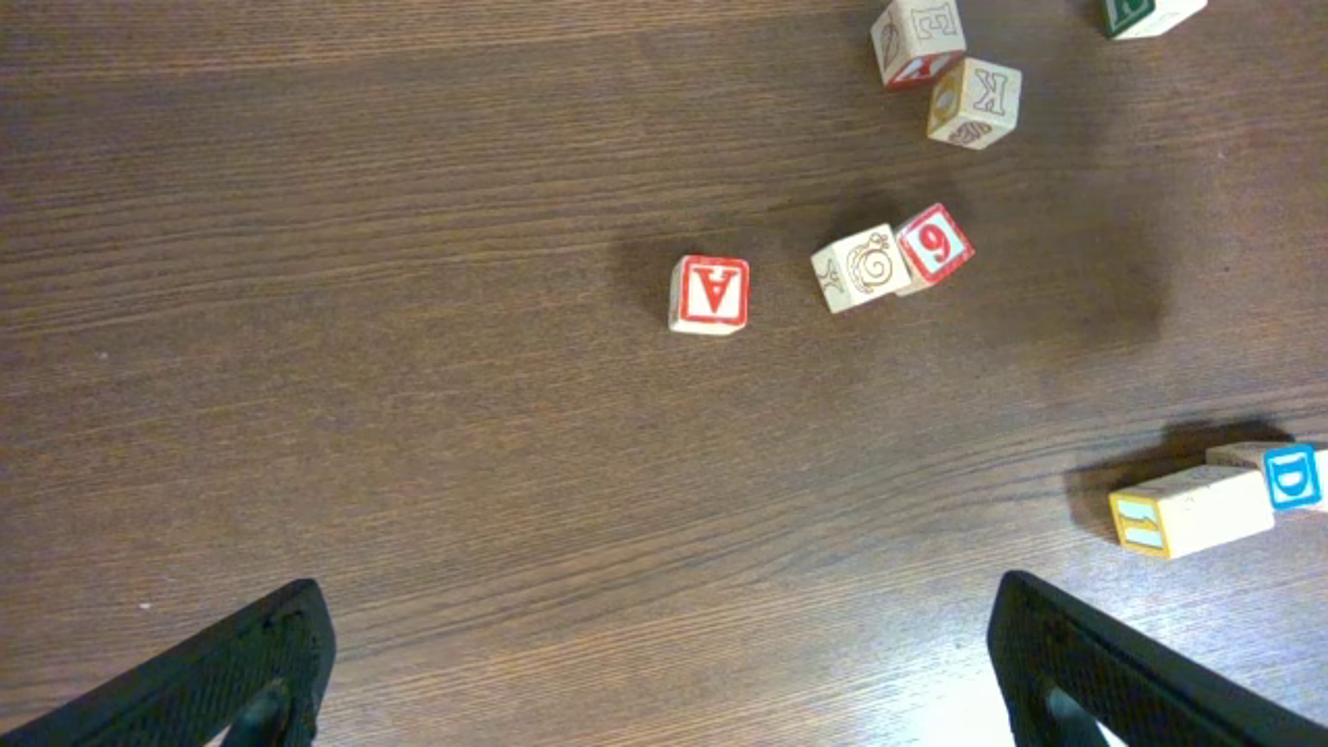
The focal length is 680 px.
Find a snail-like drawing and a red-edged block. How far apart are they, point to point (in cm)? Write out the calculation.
Snail-like drawing: pixel (868, 260), depth ~ 30.6 cm
Red-edged block: pixel (712, 279), depth ~ 29.5 cm
Offset across the image ~ 7.2 cm
Depth offset = 30.6 - 29.5 = 1.1 cm
Total distance = sqrt(offset across the image**2 + depth offset**2) = sqrt(7.2**2 + 1.1**2) = 7.3 cm
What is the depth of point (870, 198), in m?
0.34
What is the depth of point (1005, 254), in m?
0.35
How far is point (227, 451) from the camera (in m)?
0.29
